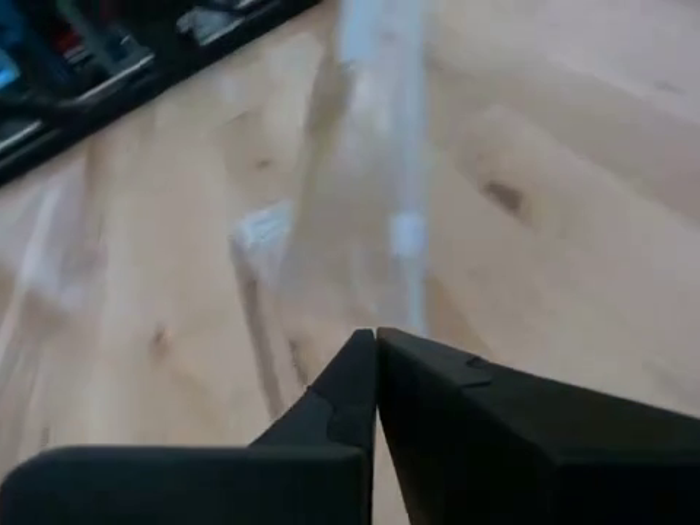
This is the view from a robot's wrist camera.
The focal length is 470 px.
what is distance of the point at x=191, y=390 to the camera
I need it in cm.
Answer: 21.4 centimeters
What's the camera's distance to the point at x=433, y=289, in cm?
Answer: 20.2 centimeters
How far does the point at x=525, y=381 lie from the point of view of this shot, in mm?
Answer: 65 millimeters
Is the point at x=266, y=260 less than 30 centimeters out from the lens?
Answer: Yes
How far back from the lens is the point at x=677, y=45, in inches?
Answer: 9.9 inches
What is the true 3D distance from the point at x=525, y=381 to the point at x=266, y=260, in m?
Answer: 0.206 meters
